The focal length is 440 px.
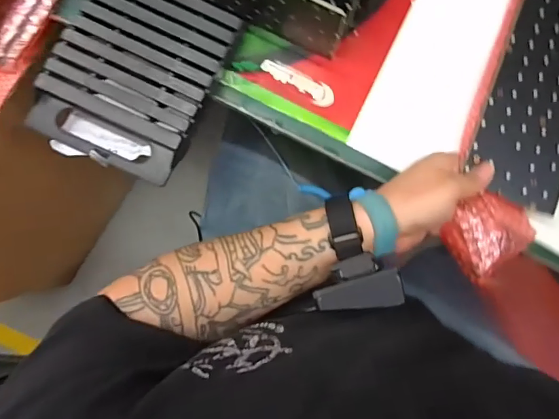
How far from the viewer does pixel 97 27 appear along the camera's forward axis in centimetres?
41.0

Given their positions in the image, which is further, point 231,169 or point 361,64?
point 231,169

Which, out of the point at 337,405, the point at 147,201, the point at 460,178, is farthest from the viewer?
the point at 147,201

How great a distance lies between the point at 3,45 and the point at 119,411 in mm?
349

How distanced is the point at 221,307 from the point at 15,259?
59.6cm

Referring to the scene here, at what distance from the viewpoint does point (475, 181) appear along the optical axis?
1.233 feet

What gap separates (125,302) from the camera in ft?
1.190

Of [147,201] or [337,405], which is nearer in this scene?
[337,405]

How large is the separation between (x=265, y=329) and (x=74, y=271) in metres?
0.783

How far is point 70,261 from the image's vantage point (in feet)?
3.098

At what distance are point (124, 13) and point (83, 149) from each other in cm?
13.0

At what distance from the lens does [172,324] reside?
14.32 inches

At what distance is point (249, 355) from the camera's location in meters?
0.290

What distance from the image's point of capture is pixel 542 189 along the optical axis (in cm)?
38.6

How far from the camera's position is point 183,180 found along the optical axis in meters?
0.932

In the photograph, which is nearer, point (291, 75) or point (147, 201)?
point (291, 75)

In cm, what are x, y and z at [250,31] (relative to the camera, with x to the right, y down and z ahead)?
(-2.9, -17.9, 43.4)

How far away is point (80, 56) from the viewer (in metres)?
0.410

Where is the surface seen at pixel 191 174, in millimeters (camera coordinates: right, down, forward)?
(-176, -76, 928)

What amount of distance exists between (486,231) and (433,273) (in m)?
0.182

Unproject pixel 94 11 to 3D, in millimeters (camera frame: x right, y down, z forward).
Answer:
(-168, -183, 411)

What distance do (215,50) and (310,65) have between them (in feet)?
0.304

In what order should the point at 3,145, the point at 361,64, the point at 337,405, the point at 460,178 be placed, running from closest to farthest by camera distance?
the point at 337,405 → the point at 460,178 → the point at 361,64 → the point at 3,145
